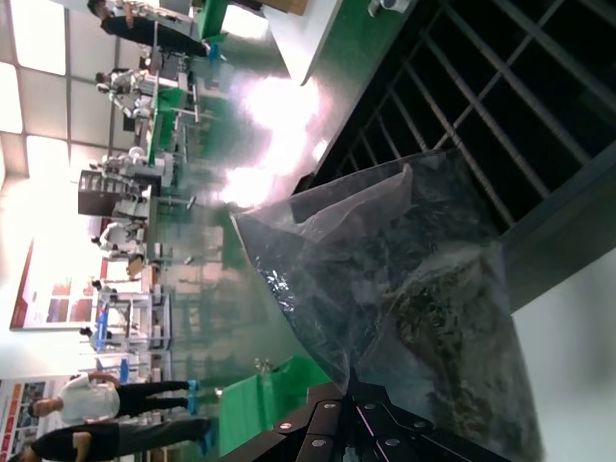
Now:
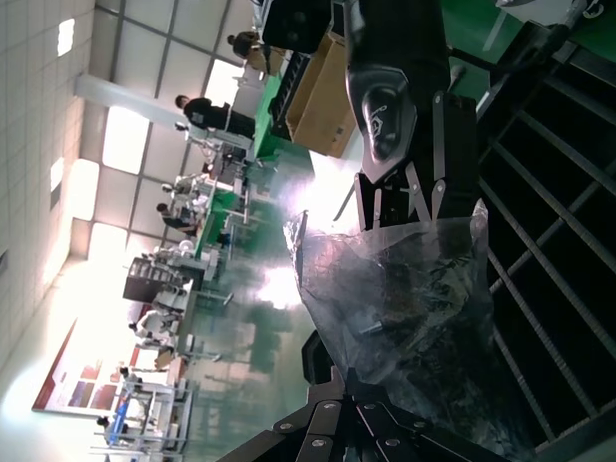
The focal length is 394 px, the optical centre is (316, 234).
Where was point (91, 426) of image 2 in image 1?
[75, 337]
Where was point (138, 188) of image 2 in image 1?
[69, 91]
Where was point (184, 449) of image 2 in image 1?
[170, 346]
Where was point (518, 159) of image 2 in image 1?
out of view
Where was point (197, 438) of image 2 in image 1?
[181, 335]
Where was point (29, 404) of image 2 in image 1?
[6, 325]
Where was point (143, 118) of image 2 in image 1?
[56, 4]
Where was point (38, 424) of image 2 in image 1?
[20, 341]
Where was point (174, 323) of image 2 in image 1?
[139, 231]
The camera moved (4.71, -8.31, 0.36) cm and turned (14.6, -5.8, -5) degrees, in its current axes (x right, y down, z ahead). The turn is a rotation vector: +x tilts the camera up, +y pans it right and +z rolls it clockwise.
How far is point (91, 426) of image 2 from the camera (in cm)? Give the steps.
Same point in image 1: (75, 337)
Lens distortion: small
Without the rotation = (75, 337) rotated by (-14.6, 5.8, 5) degrees = (94, 423)
Shift in x = 94 − 91 = 3 px, too small to triangulate
Estimated depth ≈ 691.2 cm
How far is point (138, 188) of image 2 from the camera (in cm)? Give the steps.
Same point in image 1: (69, 91)
Lens distortion: small
Without the rotation = (69, 91) rotated by (-14.6, 5.8, 5) degrees = (142, 185)
Shift in x = 142 − 138 = 4 px, too small to triangulate
Estimated depth ≈ 794.8 cm
